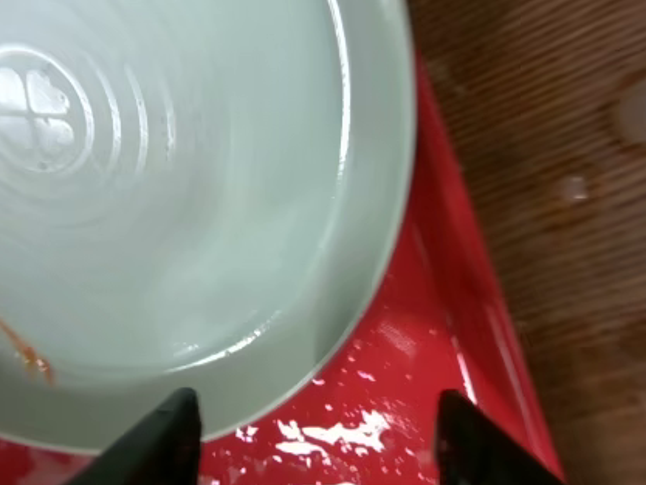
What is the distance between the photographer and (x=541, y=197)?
11.9 cm

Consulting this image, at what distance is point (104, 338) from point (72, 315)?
12 millimetres

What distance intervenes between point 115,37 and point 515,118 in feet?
0.316

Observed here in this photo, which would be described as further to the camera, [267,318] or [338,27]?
[267,318]

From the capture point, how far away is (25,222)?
5.59 inches

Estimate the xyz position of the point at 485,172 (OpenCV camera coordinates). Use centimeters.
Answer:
(3.9, -1.7, 11.9)

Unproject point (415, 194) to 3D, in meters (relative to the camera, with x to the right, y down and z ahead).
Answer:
(0.022, -0.012, 0.122)

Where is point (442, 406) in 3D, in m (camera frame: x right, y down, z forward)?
(0.021, 0.029, 0.091)

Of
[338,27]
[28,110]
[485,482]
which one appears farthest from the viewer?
[28,110]

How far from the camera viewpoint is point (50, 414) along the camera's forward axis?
14.9cm

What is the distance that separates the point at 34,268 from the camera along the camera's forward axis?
0.481 ft

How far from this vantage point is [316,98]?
11.5cm

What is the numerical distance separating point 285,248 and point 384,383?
4.7 cm

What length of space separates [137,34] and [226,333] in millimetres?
81

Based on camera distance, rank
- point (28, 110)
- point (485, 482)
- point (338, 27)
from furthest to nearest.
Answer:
point (28, 110) → point (338, 27) → point (485, 482)

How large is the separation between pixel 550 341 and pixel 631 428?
0.106 ft

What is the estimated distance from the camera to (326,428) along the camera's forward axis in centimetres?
14.9

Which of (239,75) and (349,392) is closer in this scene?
(239,75)

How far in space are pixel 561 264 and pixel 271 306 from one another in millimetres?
74

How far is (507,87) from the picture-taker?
0.113 meters

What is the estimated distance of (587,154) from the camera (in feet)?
0.373

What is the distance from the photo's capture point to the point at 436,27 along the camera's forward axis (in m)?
0.112

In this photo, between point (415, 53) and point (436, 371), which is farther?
point (436, 371)
